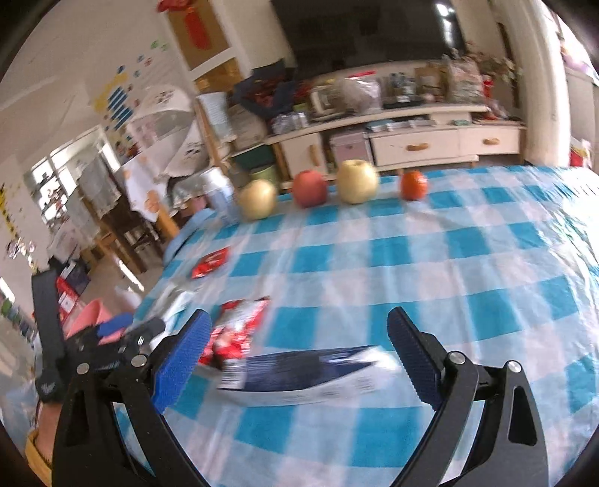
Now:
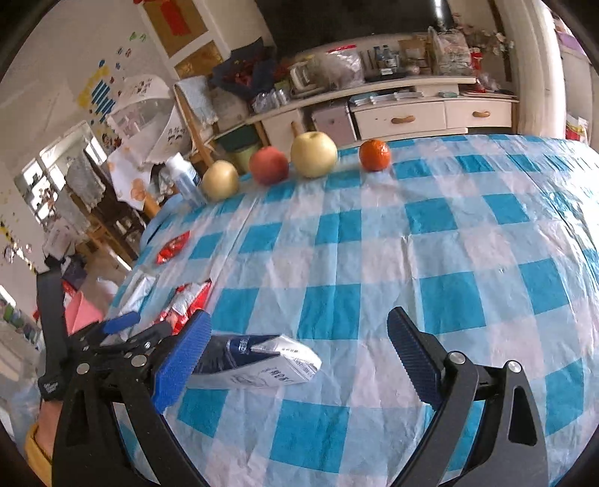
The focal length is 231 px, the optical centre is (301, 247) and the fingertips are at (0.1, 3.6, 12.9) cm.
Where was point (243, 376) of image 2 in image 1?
[329, 389]
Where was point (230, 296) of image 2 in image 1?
[288, 314]
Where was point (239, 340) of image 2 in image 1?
[333, 352]
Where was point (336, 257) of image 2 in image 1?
[393, 278]
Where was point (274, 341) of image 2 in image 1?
[365, 352]
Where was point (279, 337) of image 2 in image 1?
[368, 348]
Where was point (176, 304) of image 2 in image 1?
[229, 321]
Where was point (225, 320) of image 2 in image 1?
[287, 337]
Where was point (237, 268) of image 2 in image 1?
[292, 287]
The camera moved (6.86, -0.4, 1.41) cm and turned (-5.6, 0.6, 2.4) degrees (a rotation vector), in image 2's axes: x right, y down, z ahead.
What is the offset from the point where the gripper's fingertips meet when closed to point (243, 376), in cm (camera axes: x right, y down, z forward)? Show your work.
Same point in image 1: (329, 389)
Lens distortion: too large to triangulate
Depth by eye ≈ 15.4 cm
Right of the camera ≈ -4.4 cm
Down from the camera ≈ 9.9 cm
Offset = (right, down, depth) - fingertips = (-4.4, 9.9, 15.4) - (0.1, 3.6, 12.9) = (-4.5, 6.3, 2.5) cm
Would closing now pinch that exact spot? no
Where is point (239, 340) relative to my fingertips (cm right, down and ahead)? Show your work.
Same point in image 1: (333, 352)
Lens distortion: too large to triangulate
Depth by eye ≈ 15.1 cm
Right of the camera ≈ -4.4 cm
Down from the camera ≈ 6.6 cm
Offset = (right, down, depth) - fingertips = (-4.4, 6.6, 15.1) - (0.1, 3.6, 12.9) = (-4.5, 3.0, 2.2) cm
Would closing now pinch that exact spot? no
